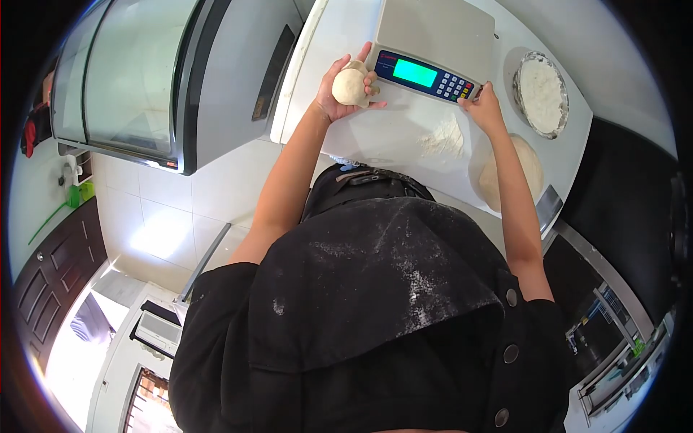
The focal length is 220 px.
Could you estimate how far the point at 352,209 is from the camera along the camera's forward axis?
168mm

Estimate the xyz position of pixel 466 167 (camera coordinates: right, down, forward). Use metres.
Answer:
(0.264, -0.138, 0.433)

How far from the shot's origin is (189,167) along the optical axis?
45.7cm

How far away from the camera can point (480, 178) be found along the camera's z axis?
1.446 ft

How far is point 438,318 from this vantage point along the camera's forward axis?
0.09 meters

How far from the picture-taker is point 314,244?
15.2cm

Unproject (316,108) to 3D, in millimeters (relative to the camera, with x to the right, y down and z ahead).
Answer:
(-53, -201, 325)

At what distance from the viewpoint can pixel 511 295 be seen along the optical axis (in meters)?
0.13

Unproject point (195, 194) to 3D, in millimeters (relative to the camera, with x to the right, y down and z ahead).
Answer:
(-1074, -242, 1265)

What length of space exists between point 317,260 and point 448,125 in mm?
402

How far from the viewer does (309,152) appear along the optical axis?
0.33 m

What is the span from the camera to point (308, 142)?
1.052 feet

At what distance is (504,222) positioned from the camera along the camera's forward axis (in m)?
0.30
